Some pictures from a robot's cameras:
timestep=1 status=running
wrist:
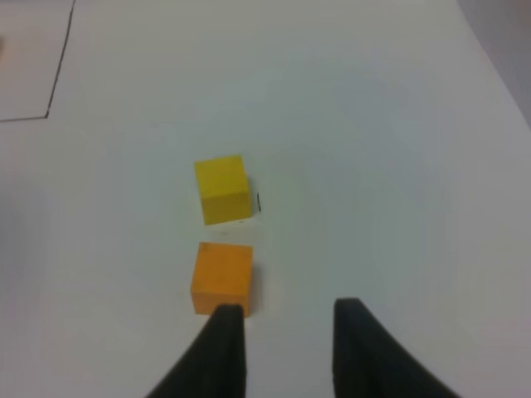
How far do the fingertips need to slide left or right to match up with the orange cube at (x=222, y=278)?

Left by 28 millimeters

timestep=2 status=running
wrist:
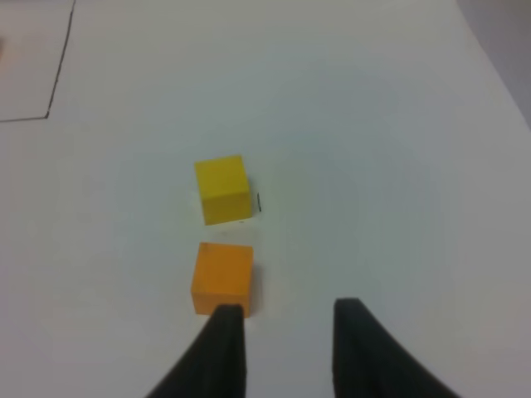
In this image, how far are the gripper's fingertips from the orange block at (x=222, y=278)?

245 millimeters

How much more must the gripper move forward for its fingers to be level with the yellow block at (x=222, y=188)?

283 millimeters

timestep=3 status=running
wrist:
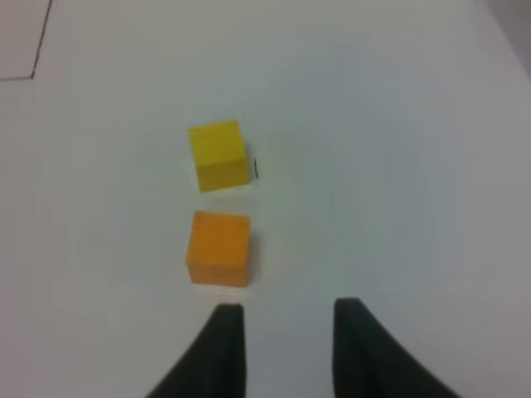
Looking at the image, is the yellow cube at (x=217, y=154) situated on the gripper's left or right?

Left

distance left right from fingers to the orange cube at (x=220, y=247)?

Left by 29 millimeters

